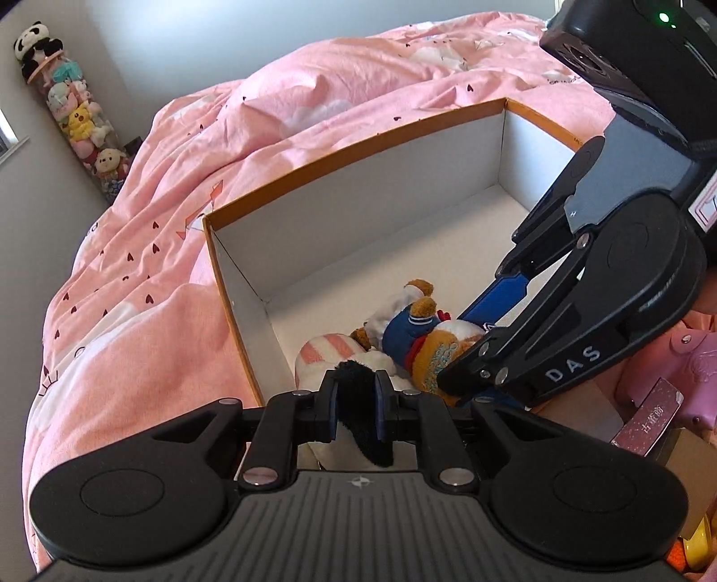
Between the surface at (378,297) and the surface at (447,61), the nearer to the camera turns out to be the surface at (378,297).
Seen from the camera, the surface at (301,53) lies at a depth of 458 mm.
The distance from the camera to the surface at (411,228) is 298 mm.
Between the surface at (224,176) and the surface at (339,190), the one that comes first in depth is the surface at (339,190).
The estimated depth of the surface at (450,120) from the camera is 225 mm.
